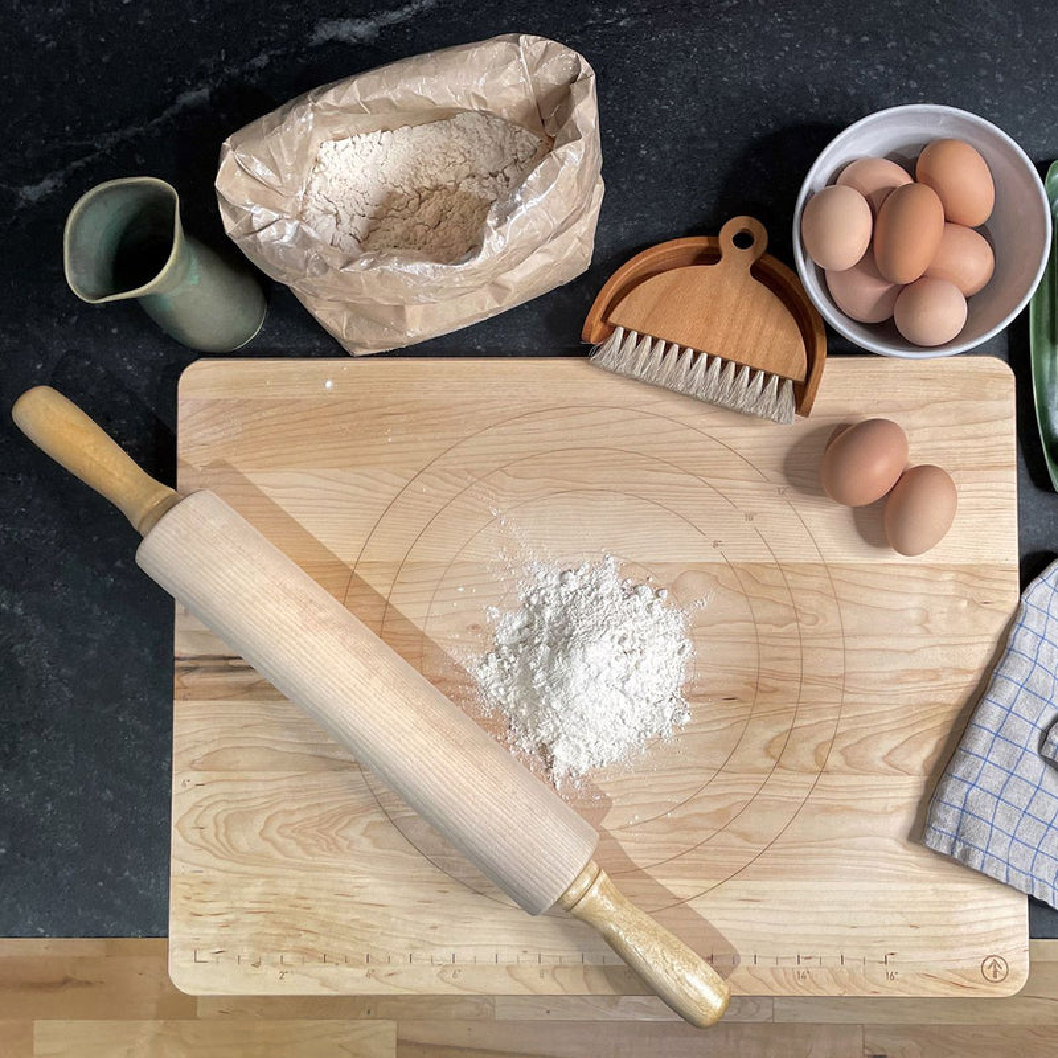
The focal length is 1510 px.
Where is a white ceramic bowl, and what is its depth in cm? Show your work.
Pixel: (1003, 228)
Edge pixels: (865, 119), (1013, 318)
Size in pixels = √((1013 − 865)² + (318 − 119)²) = 248 px
Real size ≈ 13.9 cm
Distance = focal length × real size ÷ size in pixels = 1510 × 13.9 ÷ 248 = 84.6 cm
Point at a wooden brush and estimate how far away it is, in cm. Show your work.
Pixel: (712, 323)
Edge pixels: (601, 291), (825, 355)
Size in pixels = √((825 − 601)² + (355 − 291)²) = 233 px
Real size ≈ 13.5 cm
Distance = focal length × real size ÷ size in pixels = 1510 × 13.5 ÷ 233 = 87.5 cm
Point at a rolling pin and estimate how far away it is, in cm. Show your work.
Pixel: (372, 704)
Edge pixels: (23, 397), (721, 1011)
Size in pixels = √((721 − 23)² + (1011 − 397)²) = 930 px
Real size ≈ 49.6 cm
Distance = focal length × real size ÷ size in pixels = 1510 × 49.6 ÷ 930 = 80.5 cm
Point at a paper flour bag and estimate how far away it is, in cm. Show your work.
Pixel: (435, 180)
Edge pixels: (237, 244), (597, 138)
Size in pixels = √((597 − 237)² + (244 − 138)²) = 375 px
Real size ≈ 20.6 cm
Distance = focal length × real size ÷ size in pixels = 1510 × 20.6 ÷ 375 = 82.9 cm
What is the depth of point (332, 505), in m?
0.88
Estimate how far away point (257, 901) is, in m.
0.86
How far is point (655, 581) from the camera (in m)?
0.87
